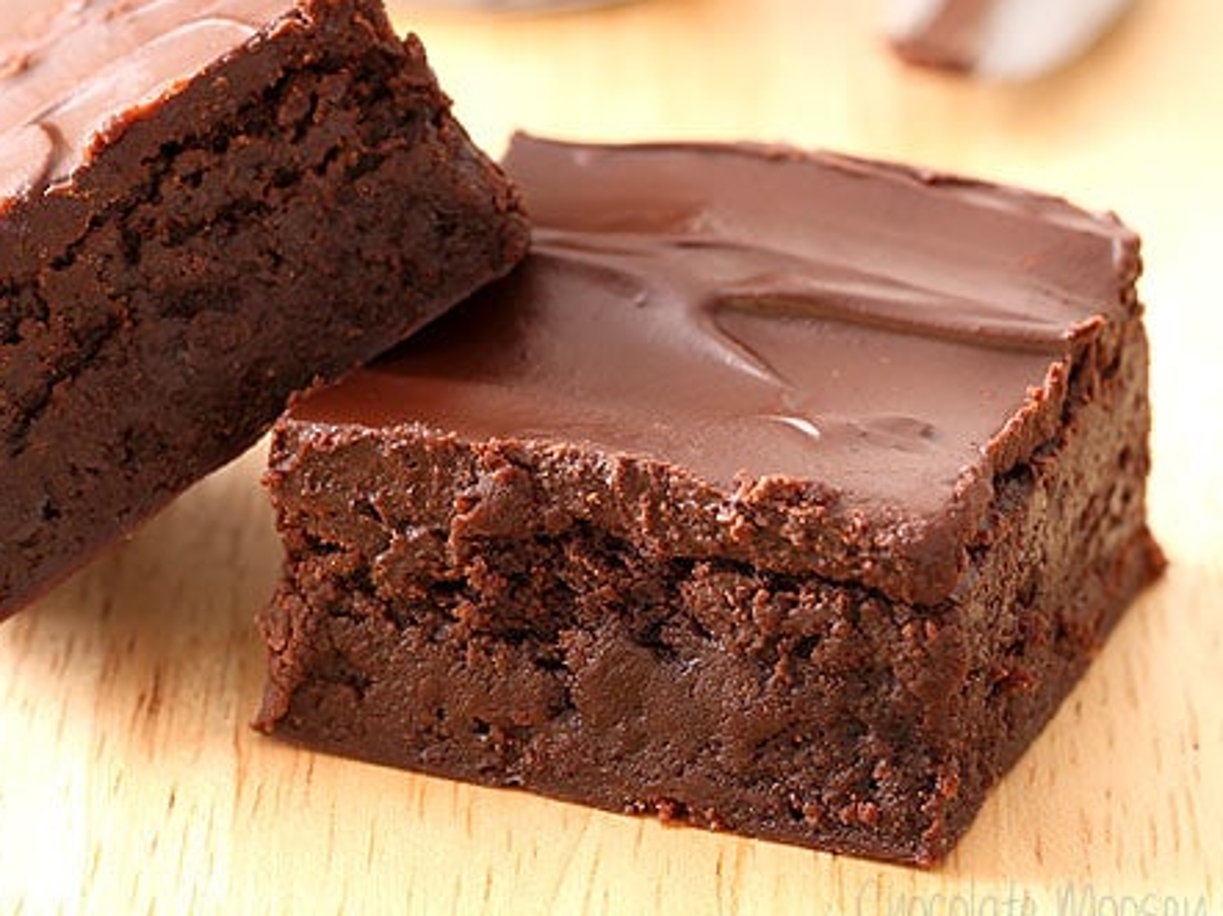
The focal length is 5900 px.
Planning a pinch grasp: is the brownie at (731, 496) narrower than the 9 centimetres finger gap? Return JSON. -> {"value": true}
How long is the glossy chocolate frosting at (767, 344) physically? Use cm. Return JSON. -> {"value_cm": 5.8}
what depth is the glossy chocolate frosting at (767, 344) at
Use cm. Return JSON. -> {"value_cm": 42.1}
